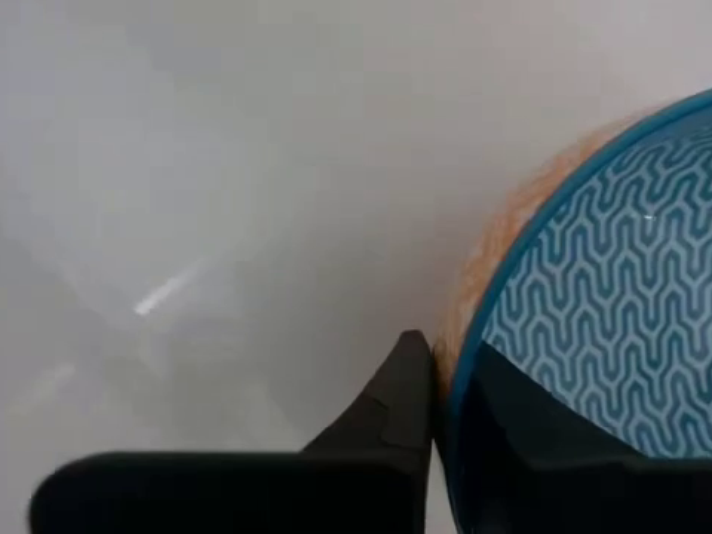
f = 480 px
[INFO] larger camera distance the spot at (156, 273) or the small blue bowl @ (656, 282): The spot at (156, 273).
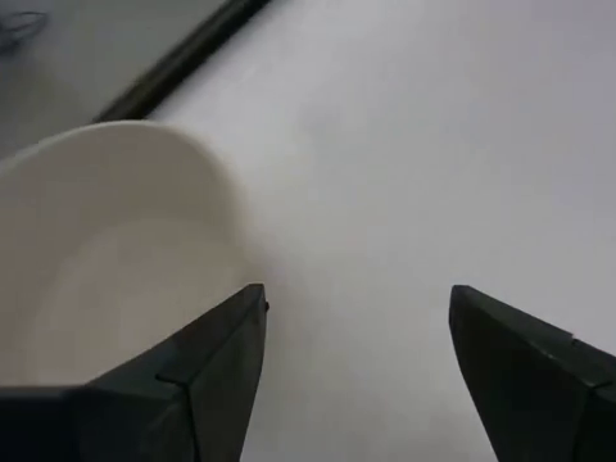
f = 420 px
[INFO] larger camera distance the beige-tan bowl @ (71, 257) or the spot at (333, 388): The beige-tan bowl @ (71, 257).
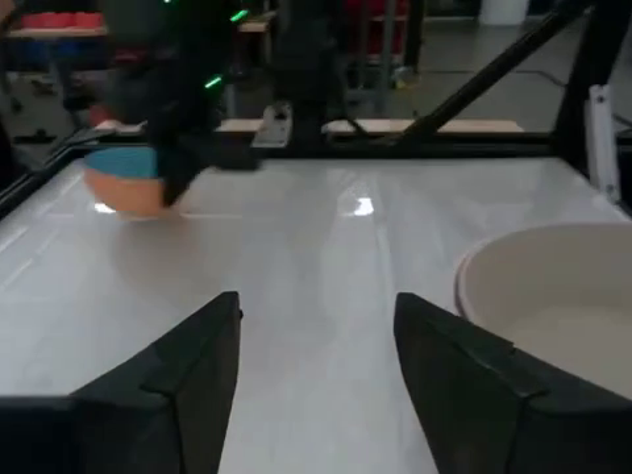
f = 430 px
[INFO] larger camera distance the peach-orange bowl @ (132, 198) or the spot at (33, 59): The spot at (33, 59).
